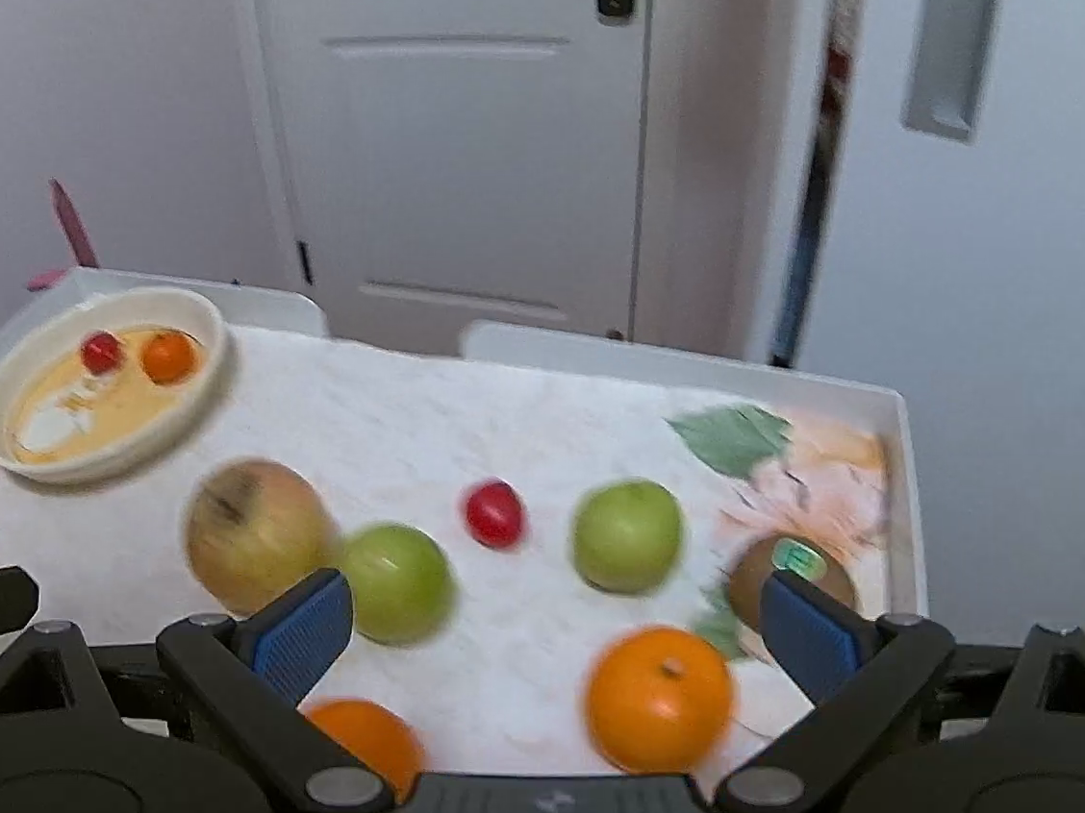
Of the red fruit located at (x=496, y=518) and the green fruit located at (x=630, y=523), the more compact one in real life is the red fruit.
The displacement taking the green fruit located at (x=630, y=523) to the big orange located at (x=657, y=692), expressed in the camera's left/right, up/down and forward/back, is 0.004 metres right, 0.054 metres down and 0.066 metres back.
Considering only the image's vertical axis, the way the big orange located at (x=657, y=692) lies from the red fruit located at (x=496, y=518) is down.
